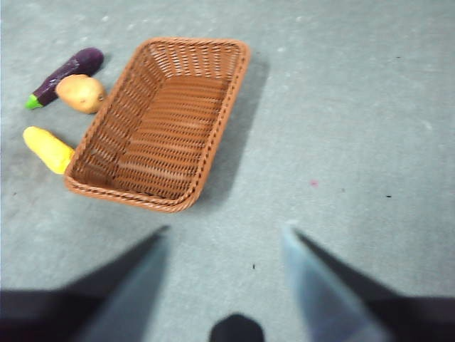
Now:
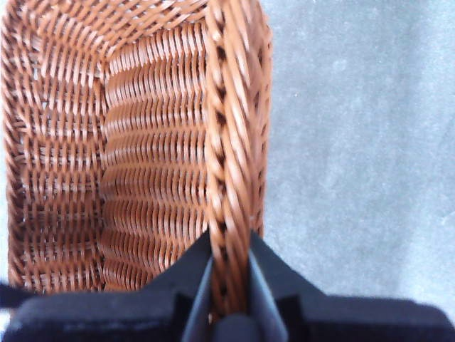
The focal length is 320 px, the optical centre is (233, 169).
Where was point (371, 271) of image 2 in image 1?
[253, 236]
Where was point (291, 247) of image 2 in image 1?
[210, 225]
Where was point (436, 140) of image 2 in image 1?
[289, 171]
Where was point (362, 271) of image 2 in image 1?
[249, 236]
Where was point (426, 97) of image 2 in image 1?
[286, 151]
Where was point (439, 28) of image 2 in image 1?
[294, 121]
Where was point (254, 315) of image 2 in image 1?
on the gripper
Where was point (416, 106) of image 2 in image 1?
[281, 155]
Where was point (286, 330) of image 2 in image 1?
on the gripper
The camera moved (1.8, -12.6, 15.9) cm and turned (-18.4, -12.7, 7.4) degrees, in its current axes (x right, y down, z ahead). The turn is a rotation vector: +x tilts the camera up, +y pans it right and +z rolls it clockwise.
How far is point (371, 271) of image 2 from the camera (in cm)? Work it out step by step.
In image 1: (253, 236)
Lens distortion: small
Corrected for the turn = (253, 236) rotated by (18.4, 12.7, -7.4) degrees = (328, 125)
Shift in y = 125 - 271 = -146 px
Pixels from centre = 125 - 169 = -44 px
Depth = (focal length * move down - pixels from centre * move ahead) / shift = (320 * (-12.6) - (-44) * 15.9) / (-146) = (-4032 - (-699.6)) / (-146) = -3332.4 / (-146) = 22.8 cm
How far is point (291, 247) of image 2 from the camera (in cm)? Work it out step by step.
In image 1: (210, 225)
Lens distortion: small
Corrected for the turn = (210, 225) rotated by (18.4, 12.7, -7.4) degrees = (282, 119)
Shift in y = 119 - 247 = -128 px
Pixels from centre = 119 - 169 = -50 px
Depth = (focal length * move down - pixels from centre * move ahead) / shift = (320 * (-12.6) - (-50) * 15.9) / (-128) = (-4032 - (-795)) / (-128) = -3237 / (-128) = 25.3 cm
